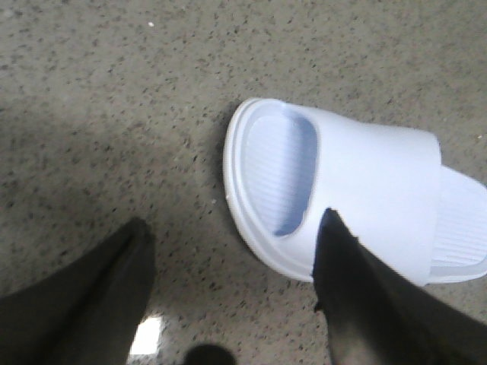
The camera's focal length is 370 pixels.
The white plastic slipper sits 0.22 m from the camera.
